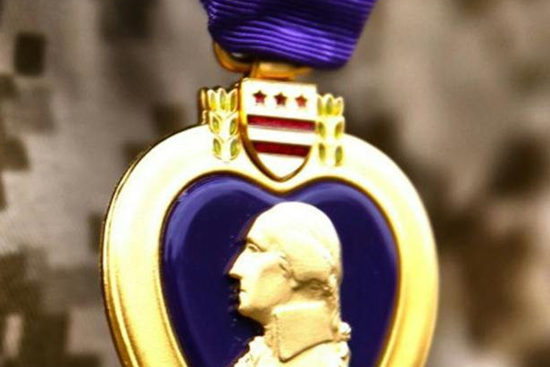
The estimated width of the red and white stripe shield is 0.3 in.
